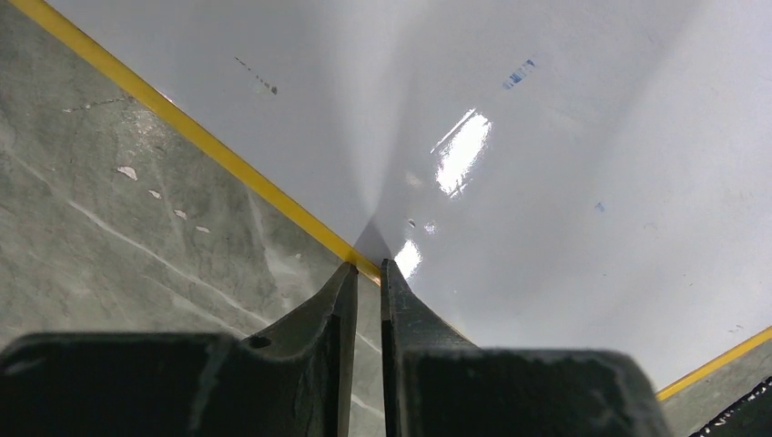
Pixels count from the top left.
Advance the TCP 1.4 cm along its approach direction: would it remain short of the glossy whiteboard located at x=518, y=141?
A. Yes B. No
A.
How far do the fingertips need to slide left or right to match up with the glossy whiteboard?
A. left 5.2 cm B. right 5.2 cm
B.
